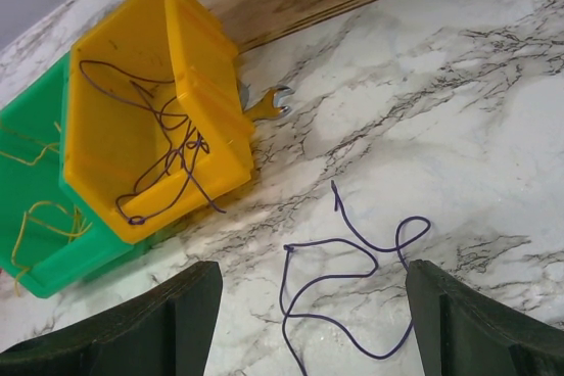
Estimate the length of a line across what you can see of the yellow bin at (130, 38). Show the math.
True size ≈ 17.4 cm
Opposite edges: (74, 187), (235, 47)
Apparent size = √((235 - 74)² + (187 - 47)²) = 213 px
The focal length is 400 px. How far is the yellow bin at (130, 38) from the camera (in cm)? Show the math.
Distance from the camera = focal length × true size / apparent size = 400 × 17.4 / 213 = 32.7 cm
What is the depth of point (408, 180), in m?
0.262
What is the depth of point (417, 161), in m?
0.263
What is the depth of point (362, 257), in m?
0.260
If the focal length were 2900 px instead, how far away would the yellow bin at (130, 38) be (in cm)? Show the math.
Distance from the camera = focal length × true size / apparent size = 2900 × 17.4 / 213 = 236.9 cm
